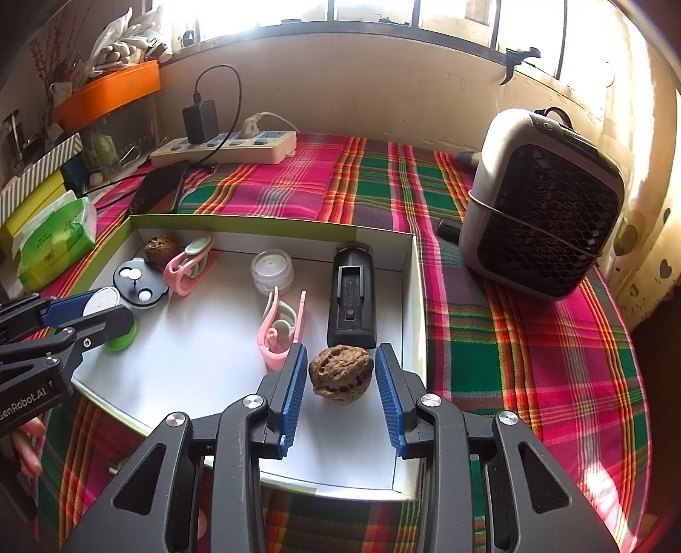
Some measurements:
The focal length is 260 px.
(1) how far away is the black holder seen at (x=352, y=298) from pixel (x=479, y=150)
Solution: 16.8 inches
(2) how far away is pixel (x=419, y=335) from pixel (x=363, y=311)
Solution: 1.4 inches
(3) how far away is pixel (x=283, y=152) from pixel (x=209, y=287)
Solution: 9.1 inches
(4) how far away is pixel (x=248, y=143) from pixel (x=318, y=179)
Solution: 4.8 inches
(5) distance from camera to the black holder seen at (x=352, y=298)?
Solution: 5.7 inches
(6) Check whether the distance from the camera to pixel (x=209, y=287) is below 10 inches.
Solution: yes
